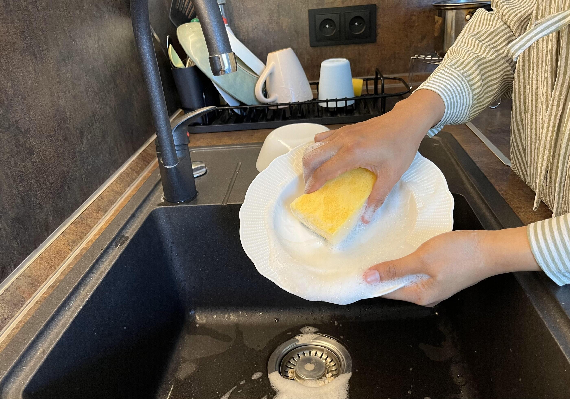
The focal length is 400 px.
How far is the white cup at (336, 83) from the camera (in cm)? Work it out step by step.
Opposite edges: (334, 58), (334, 107)
True size ≈ 13.2 cm
Size in the image = 107 − 58 = 49 px
Distance = focal length × true size ÷ size in the image = 400 × 13.2 ÷ 49 = 107.8 cm
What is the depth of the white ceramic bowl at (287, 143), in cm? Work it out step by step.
Opposite edges: (256, 167), (325, 126)
True size ≈ 16.1 cm
Size in the image = √((325 − 256)² + (167 − 126)²) = 80 px
Distance = focal length × true size ÷ size in the image = 400 × 16.1 ÷ 80 = 80.5 cm
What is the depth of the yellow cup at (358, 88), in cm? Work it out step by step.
Opposite edges: (358, 78), (355, 96)
True size ≈ 5.2 cm
Size in the image = √((358 − 355)² + (96 − 78)²) = 18 px
Distance = focal length × true size ÷ size in the image = 400 × 5.2 ÷ 18 = 115.6 cm
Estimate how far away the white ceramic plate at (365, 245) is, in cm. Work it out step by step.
Opposite edges: (240, 223), (453, 223)
True size ≈ 31.4 cm
Size in the image = 453 − 240 = 213 px
Distance = focal length × true size ÷ size in the image = 400 × 31.4 ÷ 213 = 59.0 cm
